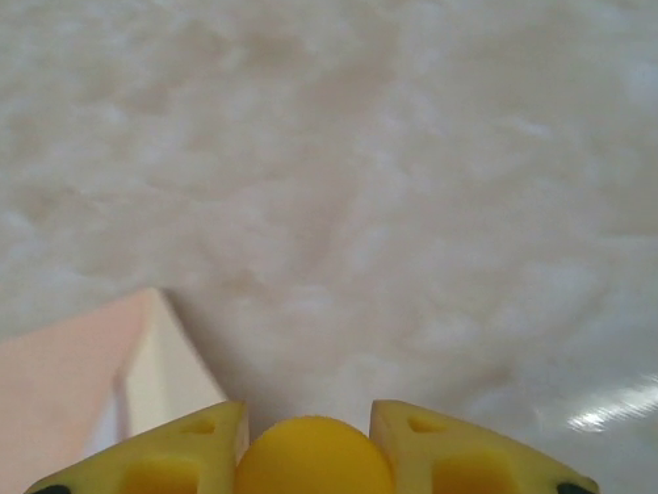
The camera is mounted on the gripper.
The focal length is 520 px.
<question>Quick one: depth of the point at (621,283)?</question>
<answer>20 cm.</answer>
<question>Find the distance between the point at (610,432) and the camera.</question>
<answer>19 cm.</answer>
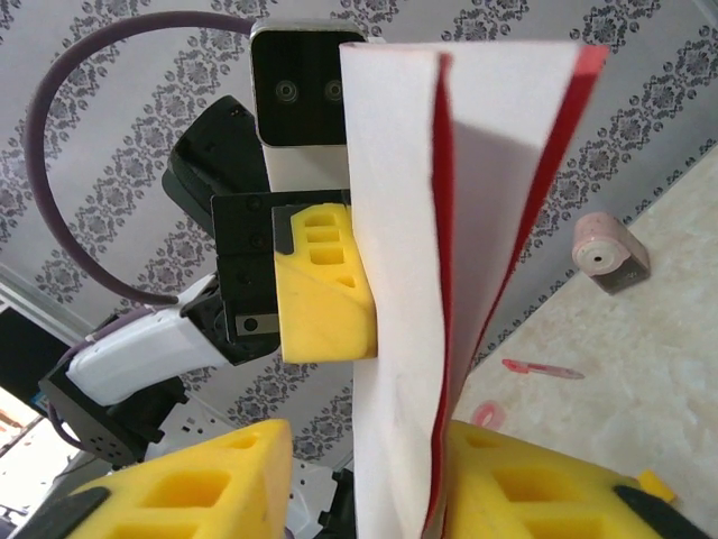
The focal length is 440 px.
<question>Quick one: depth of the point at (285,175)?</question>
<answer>18 cm.</answer>
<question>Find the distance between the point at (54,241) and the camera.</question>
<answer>72 cm.</answer>
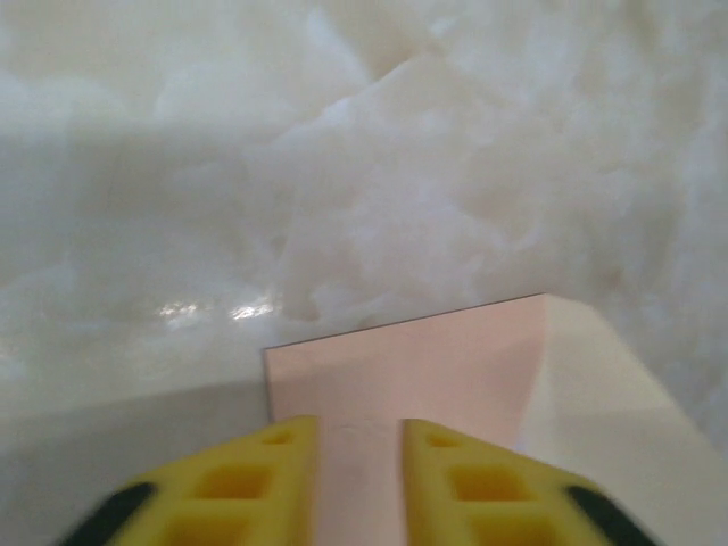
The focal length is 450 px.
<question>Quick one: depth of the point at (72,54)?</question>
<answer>10 cm.</answer>
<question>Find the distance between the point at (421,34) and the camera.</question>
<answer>15 cm.</answer>
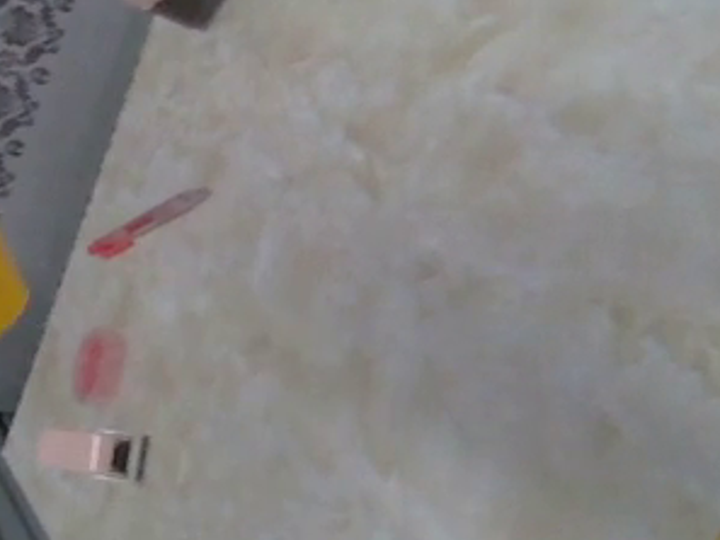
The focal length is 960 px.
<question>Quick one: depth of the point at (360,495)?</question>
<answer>40 cm.</answer>
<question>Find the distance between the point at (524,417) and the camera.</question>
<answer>34 cm.</answer>
